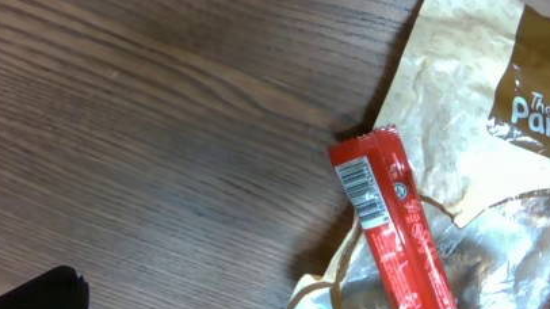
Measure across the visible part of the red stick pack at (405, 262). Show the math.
Actual span ≈ 2.7 cm
Endpoints: (381, 272), (435, 251)
Apparent span = √((435 - 381)² + (272 - 251)²) = 58 px
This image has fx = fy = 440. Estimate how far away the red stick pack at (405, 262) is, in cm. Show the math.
Depth = focal length · actual span / apparent span = 440 · 2.7 / 58 = 20.5 cm
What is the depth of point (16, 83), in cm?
21.0
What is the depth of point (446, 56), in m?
0.195
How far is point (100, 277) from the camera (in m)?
0.242
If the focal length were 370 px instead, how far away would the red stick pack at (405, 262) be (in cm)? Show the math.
Depth = focal length · actual span / apparent span = 370 · 2.7 / 58 = 17.2 cm
